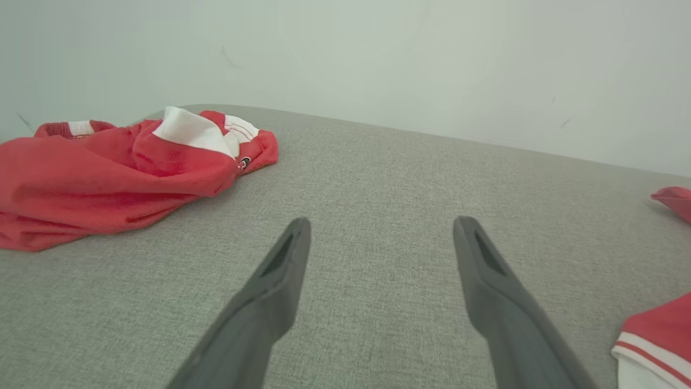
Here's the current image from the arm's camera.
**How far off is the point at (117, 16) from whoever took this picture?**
~64 cm

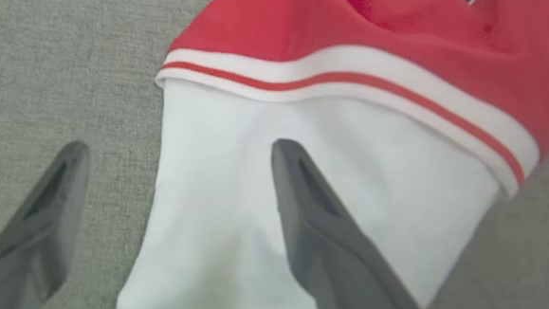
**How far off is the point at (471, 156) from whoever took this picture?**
~16 cm

